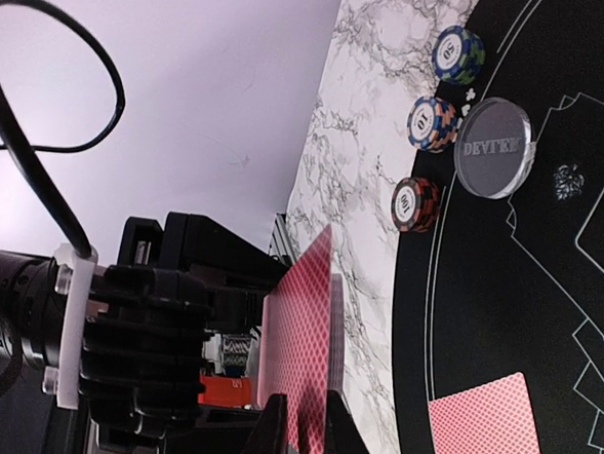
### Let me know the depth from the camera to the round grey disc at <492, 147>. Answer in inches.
about 7.2 in

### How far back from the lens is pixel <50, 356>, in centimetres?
about 12.2 cm

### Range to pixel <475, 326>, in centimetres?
about 19.2 cm

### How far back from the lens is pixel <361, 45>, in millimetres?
about 386 mm

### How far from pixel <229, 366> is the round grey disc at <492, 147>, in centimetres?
about 91.5 cm

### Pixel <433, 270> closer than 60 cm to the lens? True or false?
true

